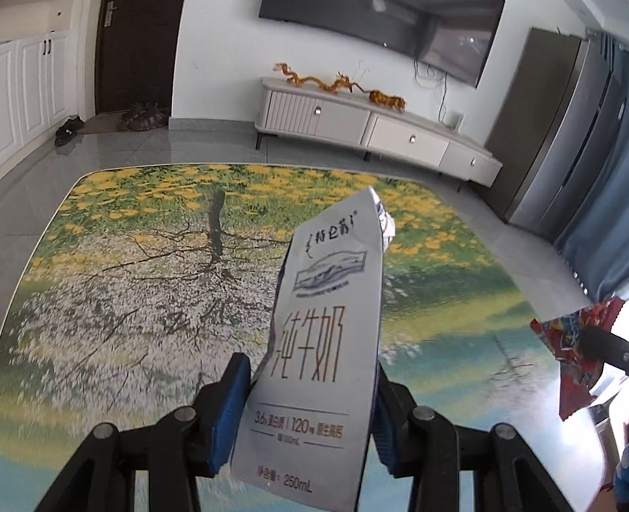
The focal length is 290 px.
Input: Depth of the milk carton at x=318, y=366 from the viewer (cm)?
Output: The milk carton at x=318, y=366 sits 9.5 cm from the camera.
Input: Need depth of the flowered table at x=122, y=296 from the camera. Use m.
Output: The flowered table at x=122, y=296 lies at roughly 0.190 m from the camera.
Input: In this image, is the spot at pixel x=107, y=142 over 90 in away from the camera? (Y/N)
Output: N
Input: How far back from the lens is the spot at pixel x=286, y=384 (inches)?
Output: The spot at pixel x=286, y=384 has a depth from the camera of 3.8 in.
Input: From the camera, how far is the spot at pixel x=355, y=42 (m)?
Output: The spot at pixel x=355, y=42 appears at a camera distance of 1.429 m.
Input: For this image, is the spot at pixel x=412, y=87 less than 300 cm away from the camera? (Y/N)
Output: Y
